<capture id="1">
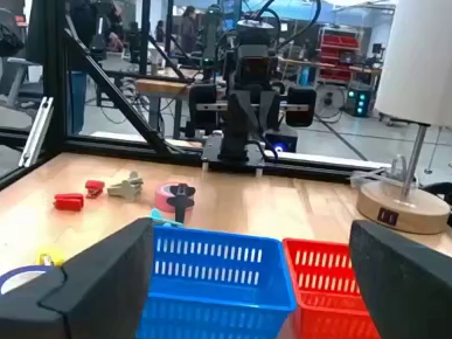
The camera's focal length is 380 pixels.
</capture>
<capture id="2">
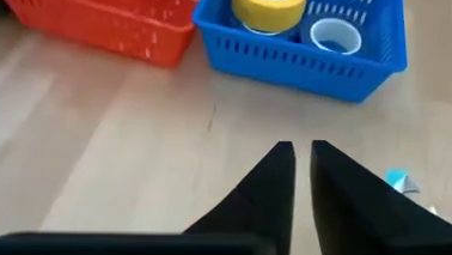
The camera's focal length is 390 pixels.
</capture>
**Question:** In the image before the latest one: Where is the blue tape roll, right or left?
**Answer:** left

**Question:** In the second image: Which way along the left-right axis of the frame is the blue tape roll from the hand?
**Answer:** right

